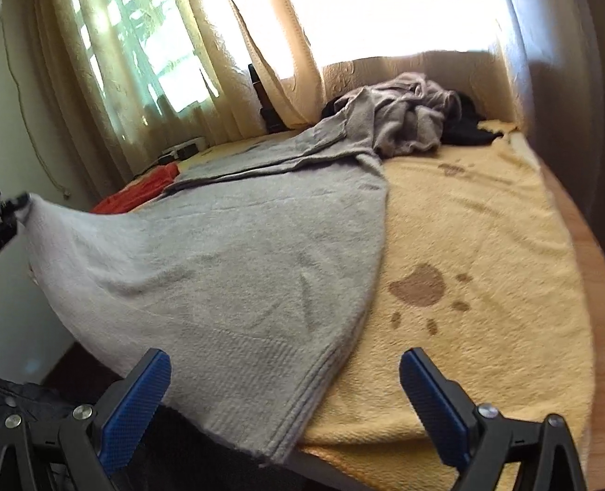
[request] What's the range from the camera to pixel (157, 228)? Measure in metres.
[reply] about 0.400 metres
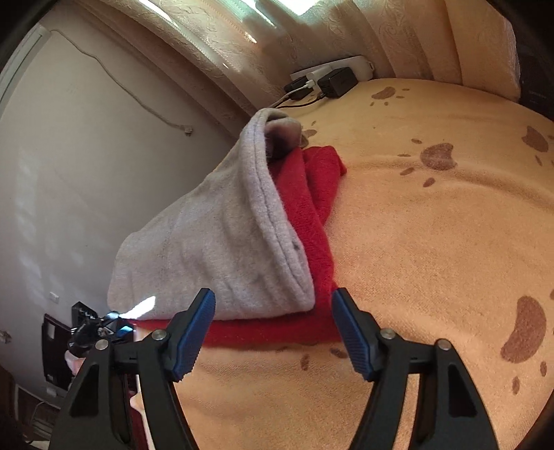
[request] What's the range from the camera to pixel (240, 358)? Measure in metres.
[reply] about 0.153 metres
